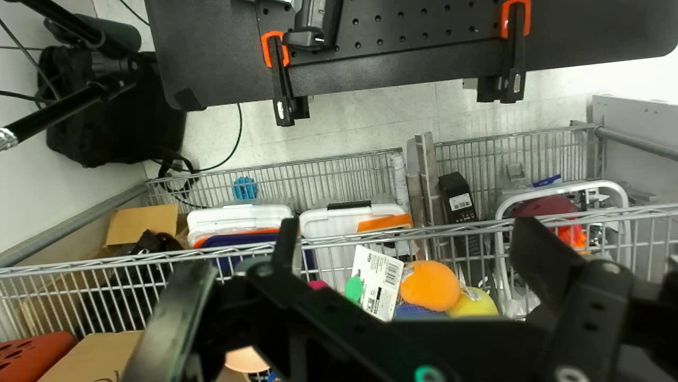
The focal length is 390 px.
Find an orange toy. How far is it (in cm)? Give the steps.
Location: (429, 285)
Edges: (402, 276), (459, 293)
Apparent size = √((459 − 402)² + (293 − 276)²) = 59 px
True size ≈ 7.9 cm
Depth = focal length × true size ÷ apparent size = 390 × 7.9 ÷ 59 = 52.2 cm
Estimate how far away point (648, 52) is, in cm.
42.4
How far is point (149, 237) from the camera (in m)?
1.02
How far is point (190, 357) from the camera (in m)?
0.08
